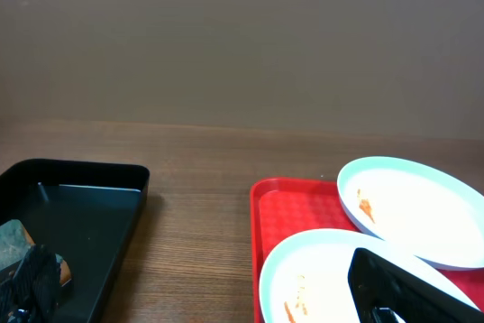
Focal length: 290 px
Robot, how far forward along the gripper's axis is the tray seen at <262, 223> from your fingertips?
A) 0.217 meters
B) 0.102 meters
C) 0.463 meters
A
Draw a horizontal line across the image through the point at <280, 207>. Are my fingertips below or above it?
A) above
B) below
B
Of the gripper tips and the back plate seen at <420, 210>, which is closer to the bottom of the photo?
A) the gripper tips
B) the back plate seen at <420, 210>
A
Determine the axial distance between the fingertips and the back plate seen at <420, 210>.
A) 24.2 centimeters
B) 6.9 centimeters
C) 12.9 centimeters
A
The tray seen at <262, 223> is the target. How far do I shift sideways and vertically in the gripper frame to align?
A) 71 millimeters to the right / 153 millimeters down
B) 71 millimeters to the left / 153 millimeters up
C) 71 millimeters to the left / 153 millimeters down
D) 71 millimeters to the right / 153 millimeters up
A
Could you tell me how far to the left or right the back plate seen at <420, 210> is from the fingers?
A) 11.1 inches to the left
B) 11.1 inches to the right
B
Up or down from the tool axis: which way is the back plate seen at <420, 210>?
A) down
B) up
A
